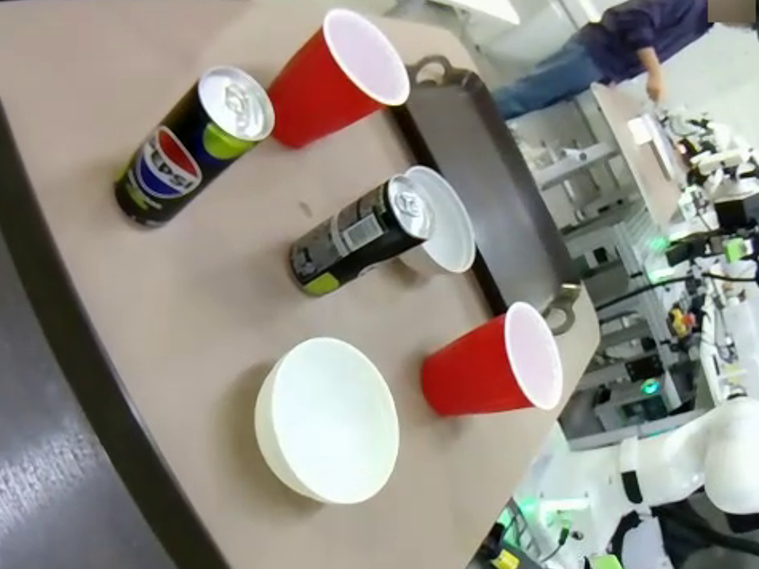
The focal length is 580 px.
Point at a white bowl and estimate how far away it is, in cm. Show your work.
Location: (325, 405)
Endpoints: (327, 338), (327, 502)
Apparent size = 502 - 338 = 164 px
Real size ≈ 10.9 cm
Distance from the camera = focal length * real size / apparent size = 580 * 10.9 / 164 = 38.5 cm
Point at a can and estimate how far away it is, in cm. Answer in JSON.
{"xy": [222, 117], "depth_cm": 27.8}
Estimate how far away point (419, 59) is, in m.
0.665
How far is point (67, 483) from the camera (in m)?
0.273
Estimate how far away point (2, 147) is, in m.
0.263
